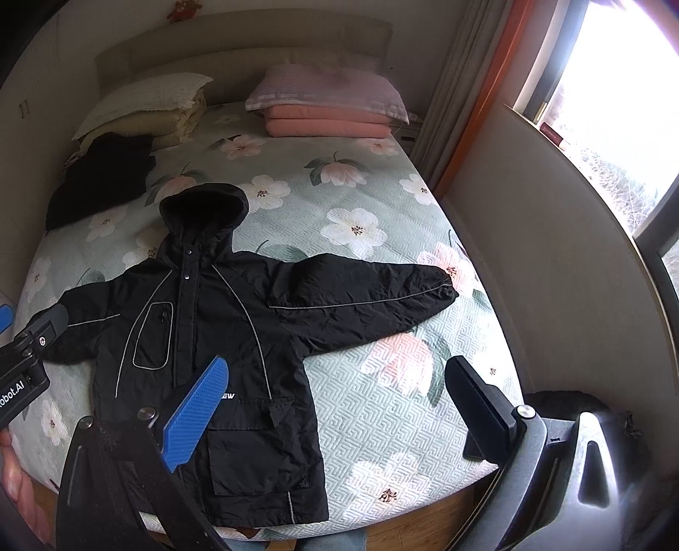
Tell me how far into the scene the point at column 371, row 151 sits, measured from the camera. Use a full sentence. The z-distance from the camera to the point at column 371, row 151 is 1.035m.
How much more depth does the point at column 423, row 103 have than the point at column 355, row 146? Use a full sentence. Relative to the camera, the point at column 423, row 103 is deeper than the point at column 355, row 146 by 0.483m.
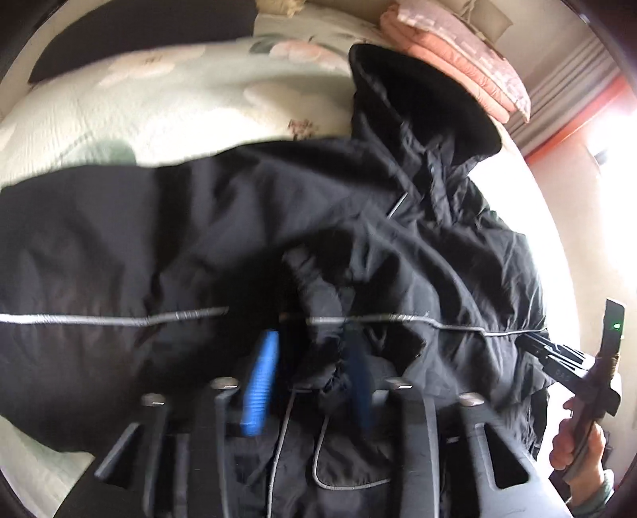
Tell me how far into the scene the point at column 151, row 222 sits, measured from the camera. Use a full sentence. The z-distance from the camera to the point at column 151, row 222 is 0.151m.
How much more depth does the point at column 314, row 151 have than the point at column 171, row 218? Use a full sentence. Relative to the camera, the point at column 314, row 151 is deeper than the point at column 171, row 218 by 0.048m.
